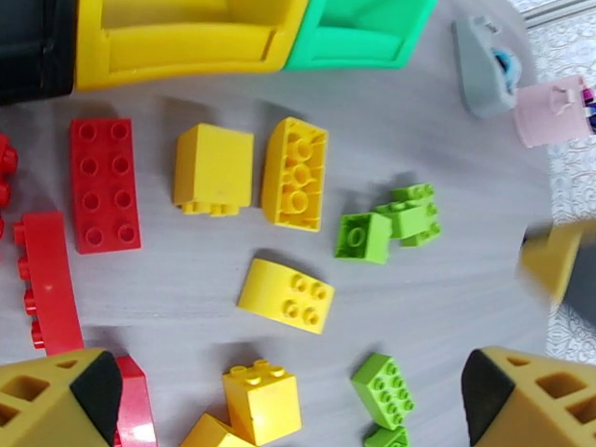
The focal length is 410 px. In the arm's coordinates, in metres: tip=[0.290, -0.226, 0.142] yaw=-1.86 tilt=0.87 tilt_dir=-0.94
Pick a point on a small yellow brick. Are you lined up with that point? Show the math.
Small yellow brick: at (261, 392)
Going straight down, the gripper lands at: (133, 315)
Offset right in the image ≈ 0.062 m
Offset up in the image ≈ -0.042 m
Image right, in the arm's axes = (cos(yaw), sin(yaw)) = (cos(-1.86), sin(-1.86)) = (-0.285, -0.958)
Image up, in the arm's axes = (-sin(yaw), cos(yaw)) = (0.958, -0.285)
Move = offset right · image right + offset up · image up = 0.062 · (-0.285, -0.958) + (-0.042) · (0.958, -0.285) = (-0.058, -0.047) m
New position = tip + move = (0.290, -0.226) + (-0.058, -0.047) = (0.232, -0.273) m
Distance to move = √((-0.058)² + (-0.047)²) = 0.075 m
Lined up (within 0.02 m)? 0.075 ≥ 0.02, so no
